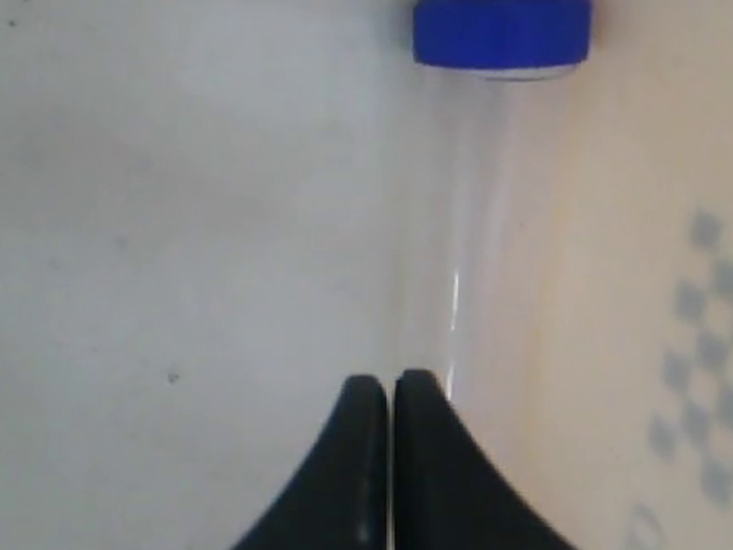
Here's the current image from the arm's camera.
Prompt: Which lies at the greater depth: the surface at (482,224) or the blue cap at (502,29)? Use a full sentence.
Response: Between the surface at (482,224) and the blue cap at (502,29), the object deeper in the scene is the surface at (482,224).

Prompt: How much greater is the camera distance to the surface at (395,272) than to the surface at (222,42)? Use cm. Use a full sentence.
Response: Subtracting the depth of the surface at (222,42) from that of the surface at (395,272) gives 2.8 cm.

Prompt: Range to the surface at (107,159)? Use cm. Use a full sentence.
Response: The range from the camera to the surface at (107,159) is 16.5 cm.

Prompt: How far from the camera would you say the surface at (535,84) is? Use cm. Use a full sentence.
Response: From the viewpoint of this photo, the surface at (535,84) is 18.6 cm away.

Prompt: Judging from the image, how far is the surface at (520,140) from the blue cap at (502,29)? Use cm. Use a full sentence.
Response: The 3D distance between the surface at (520,140) and the blue cap at (502,29) comes to 3.2 cm.

